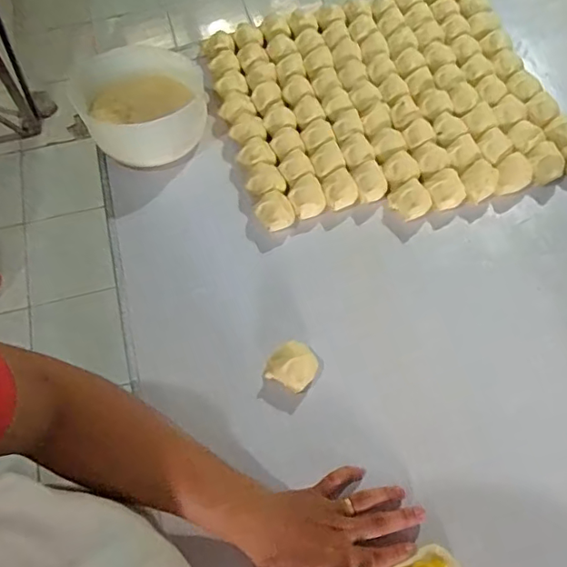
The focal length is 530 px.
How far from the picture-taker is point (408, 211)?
2.262 feet

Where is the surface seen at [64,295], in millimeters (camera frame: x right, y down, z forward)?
(-658, 37, 1602)

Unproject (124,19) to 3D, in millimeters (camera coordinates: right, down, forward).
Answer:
(-737, -1227, 2482)

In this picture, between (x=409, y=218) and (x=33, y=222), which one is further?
(x=33, y=222)

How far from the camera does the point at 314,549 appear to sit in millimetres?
489

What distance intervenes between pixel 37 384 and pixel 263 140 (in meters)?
0.458

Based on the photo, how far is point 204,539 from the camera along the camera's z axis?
1.793 feet

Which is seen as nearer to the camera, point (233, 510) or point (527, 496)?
point (233, 510)

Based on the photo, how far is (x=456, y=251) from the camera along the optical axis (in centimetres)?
68.6

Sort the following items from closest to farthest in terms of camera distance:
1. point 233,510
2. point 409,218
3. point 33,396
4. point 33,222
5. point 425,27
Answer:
point 33,396 < point 233,510 < point 409,218 < point 425,27 < point 33,222

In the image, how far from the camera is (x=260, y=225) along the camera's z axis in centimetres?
70.0

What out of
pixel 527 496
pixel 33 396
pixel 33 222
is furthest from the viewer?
pixel 33 222

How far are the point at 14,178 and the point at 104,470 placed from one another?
171.2 cm

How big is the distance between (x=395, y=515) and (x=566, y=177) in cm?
48.7

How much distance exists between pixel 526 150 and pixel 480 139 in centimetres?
6.2

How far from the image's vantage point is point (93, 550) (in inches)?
13.42

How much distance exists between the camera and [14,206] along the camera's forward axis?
1814 mm

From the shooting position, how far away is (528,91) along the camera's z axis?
74.3 cm

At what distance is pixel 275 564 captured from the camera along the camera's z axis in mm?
475

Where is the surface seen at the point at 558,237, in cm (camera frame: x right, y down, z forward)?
(35.1, -5.9, 68.3)

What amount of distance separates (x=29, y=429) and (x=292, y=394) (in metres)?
0.278

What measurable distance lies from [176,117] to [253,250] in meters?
0.196

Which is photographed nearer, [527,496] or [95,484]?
[95,484]
